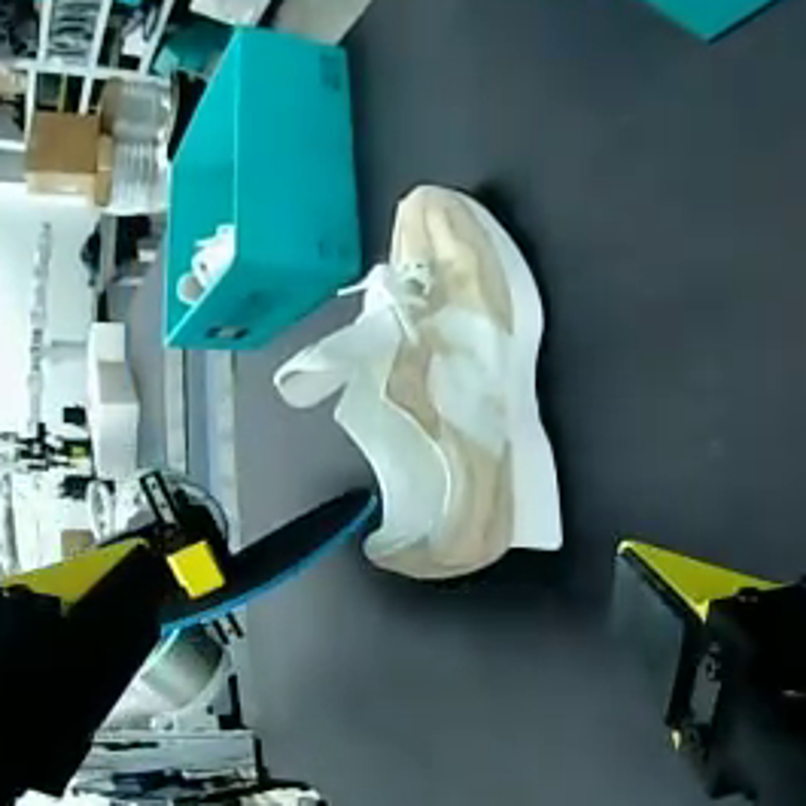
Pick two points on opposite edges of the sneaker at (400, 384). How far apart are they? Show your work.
Real span ≈ 16.5 cm
Edges: (281, 395), (533, 373)
Apparent span = √((533 - 281)² + (395 - 373)²) = 253 px
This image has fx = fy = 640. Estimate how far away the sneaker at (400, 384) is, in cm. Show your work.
Depth = focal length · real span / apparent span = 640 · 16.5 / 253 = 41.7 cm
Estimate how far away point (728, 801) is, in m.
0.244
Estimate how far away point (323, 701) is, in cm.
70.2
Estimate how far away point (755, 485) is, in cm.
27.8
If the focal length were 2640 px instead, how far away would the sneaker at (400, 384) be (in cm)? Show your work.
Depth = focal length · real span / apparent span = 2640 · 16.5 / 253 = 172.2 cm
